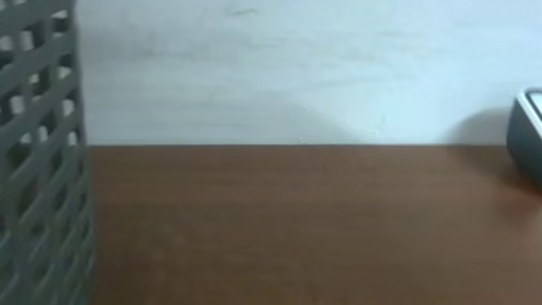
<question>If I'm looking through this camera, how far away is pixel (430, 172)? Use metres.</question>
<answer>Approximately 0.554 metres.</answer>
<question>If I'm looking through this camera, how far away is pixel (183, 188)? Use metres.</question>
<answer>Approximately 0.528 metres.</answer>
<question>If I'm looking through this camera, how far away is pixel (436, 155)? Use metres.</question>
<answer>Approximately 0.600 metres.</answer>
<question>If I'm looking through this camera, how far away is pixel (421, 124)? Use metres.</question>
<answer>Approximately 0.629 metres.</answer>
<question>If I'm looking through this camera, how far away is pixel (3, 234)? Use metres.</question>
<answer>Approximately 0.214 metres.</answer>
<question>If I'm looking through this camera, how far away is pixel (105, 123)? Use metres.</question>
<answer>Approximately 0.633 metres.</answer>
